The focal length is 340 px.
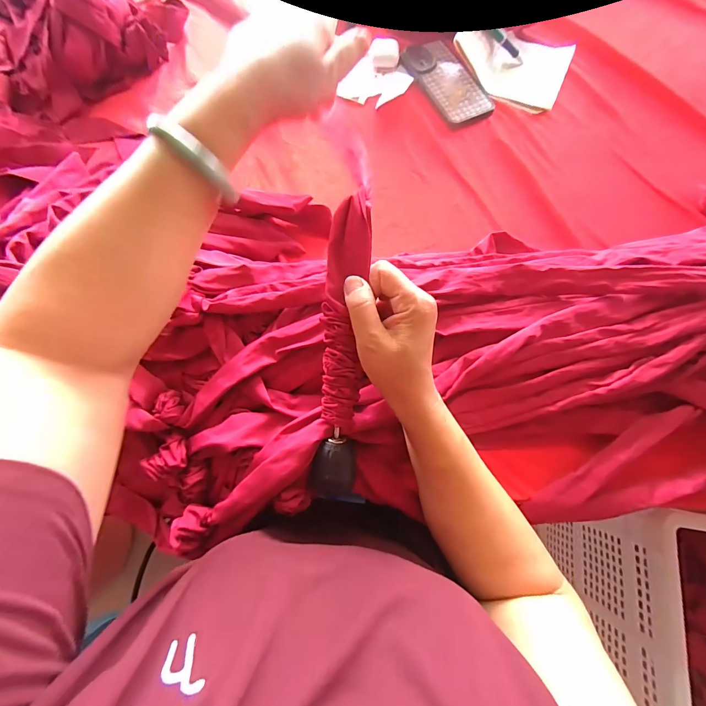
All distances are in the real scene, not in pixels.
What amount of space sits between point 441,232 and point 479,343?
184 millimetres

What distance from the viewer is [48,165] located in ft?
1.518

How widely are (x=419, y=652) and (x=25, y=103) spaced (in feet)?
2.581

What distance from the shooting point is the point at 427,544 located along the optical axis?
370 millimetres

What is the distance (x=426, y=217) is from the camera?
46.0 centimetres

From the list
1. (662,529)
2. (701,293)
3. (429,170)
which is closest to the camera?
(701,293)

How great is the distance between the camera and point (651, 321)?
34.9 cm

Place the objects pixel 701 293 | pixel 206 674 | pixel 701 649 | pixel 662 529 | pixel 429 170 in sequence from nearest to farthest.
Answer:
pixel 206 674
pixel 701 293
pixel 429 170
pixel 662 529
pixel 701 649

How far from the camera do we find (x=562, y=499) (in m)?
0.343

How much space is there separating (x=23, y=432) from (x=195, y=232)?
159 millimetres

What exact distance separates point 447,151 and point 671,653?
2.663 ft

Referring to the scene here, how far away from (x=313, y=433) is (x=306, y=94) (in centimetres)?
27.2

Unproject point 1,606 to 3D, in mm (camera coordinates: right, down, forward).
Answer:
(-139, 100, 133)

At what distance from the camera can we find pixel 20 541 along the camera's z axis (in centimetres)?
14.7

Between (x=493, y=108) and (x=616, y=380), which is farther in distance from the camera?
(x=493, y=108)

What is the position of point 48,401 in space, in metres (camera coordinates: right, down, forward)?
(-0.174, 0.028, 0.192)

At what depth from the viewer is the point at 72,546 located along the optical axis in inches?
6.72

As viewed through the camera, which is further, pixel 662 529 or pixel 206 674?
pixel 662 529

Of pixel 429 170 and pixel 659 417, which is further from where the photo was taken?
pixel 429 170

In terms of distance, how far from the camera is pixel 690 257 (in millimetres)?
385

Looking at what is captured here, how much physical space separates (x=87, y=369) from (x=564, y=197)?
1.908 feet

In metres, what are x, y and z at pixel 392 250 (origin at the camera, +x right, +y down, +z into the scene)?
(0.050, -0.131, 0.429)

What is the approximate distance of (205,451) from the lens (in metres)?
0.335
